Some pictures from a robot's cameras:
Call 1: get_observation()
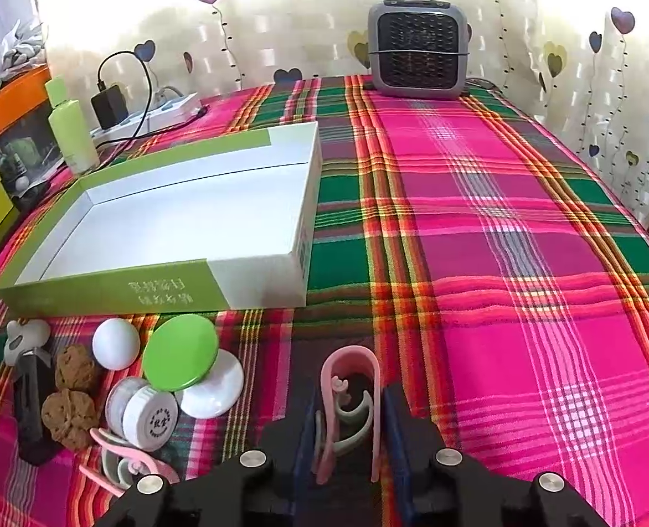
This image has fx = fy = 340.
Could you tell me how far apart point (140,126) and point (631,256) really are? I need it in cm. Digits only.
55.9

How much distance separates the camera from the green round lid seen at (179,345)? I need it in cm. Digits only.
11.7

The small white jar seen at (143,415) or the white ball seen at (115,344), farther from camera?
white ball

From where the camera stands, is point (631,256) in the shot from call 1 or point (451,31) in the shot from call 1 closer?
point (631,256) in the shot from call 1

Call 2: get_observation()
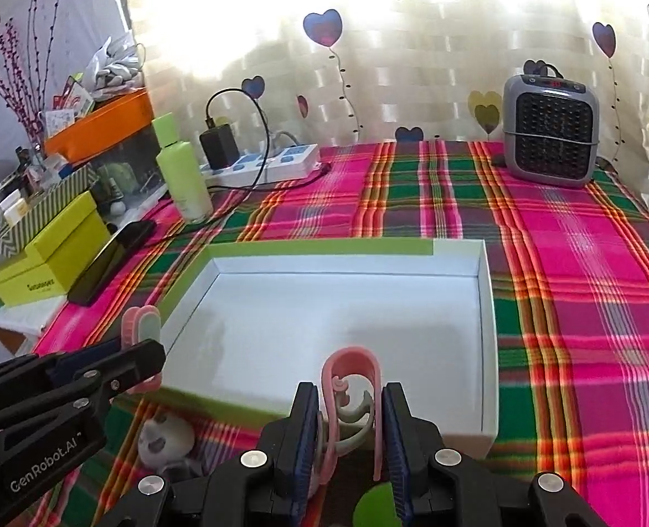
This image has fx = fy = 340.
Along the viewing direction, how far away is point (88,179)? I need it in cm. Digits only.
48.3

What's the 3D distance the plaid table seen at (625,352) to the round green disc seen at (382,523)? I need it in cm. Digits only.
19.6

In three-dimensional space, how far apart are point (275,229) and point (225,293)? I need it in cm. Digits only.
9.9

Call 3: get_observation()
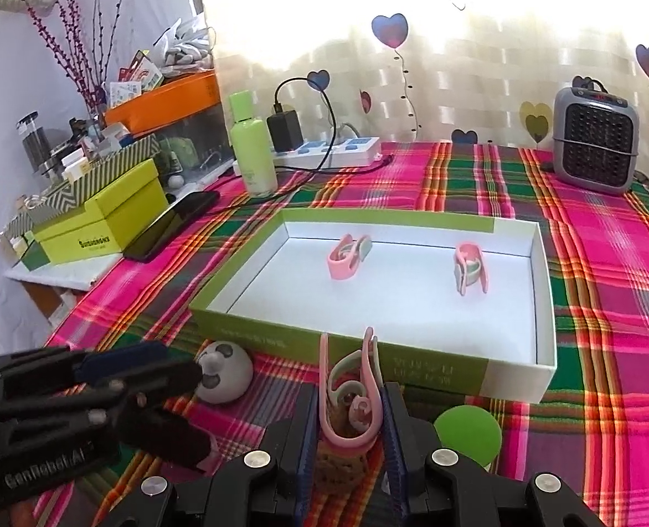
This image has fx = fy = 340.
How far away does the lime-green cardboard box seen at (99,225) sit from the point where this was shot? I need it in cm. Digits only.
43.5

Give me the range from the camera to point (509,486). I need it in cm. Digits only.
5.9

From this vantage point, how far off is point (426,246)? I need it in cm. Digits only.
29.1

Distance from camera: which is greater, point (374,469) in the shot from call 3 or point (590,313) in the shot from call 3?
point (590,313) in the shot from call 3

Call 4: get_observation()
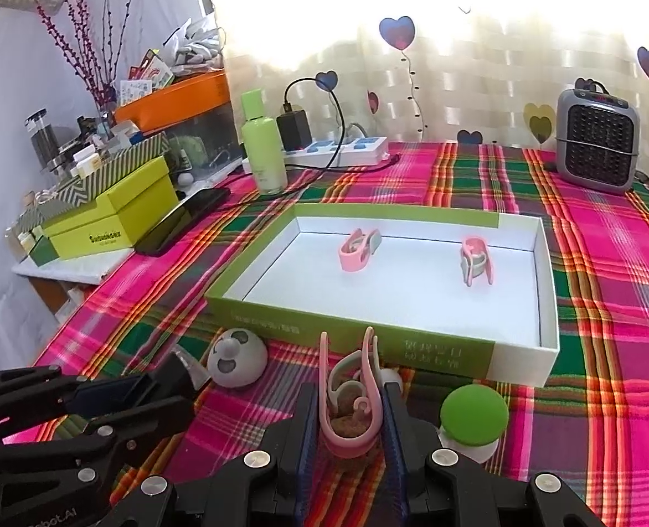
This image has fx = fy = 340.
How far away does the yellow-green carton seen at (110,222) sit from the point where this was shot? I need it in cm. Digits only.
45.4

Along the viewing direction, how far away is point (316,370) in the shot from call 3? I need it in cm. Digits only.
21.2

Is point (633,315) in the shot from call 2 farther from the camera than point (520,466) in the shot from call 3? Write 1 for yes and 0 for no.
1

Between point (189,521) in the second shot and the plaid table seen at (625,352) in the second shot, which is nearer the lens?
point (189,521) in the second shot

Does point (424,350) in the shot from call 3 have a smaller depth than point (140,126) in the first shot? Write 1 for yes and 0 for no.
1

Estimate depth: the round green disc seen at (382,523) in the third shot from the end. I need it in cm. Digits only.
10.8

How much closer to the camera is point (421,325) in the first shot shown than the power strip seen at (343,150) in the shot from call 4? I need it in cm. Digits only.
37.1

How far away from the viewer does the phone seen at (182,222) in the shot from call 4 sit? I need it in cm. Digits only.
45.2

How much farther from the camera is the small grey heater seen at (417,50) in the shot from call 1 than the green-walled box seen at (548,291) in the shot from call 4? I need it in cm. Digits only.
14.2

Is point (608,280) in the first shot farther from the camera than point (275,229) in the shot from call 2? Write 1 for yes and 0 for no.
0

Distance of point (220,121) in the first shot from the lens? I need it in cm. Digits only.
39.9

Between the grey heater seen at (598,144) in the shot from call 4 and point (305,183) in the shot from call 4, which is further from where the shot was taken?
point (305,183) in the shot from call 4

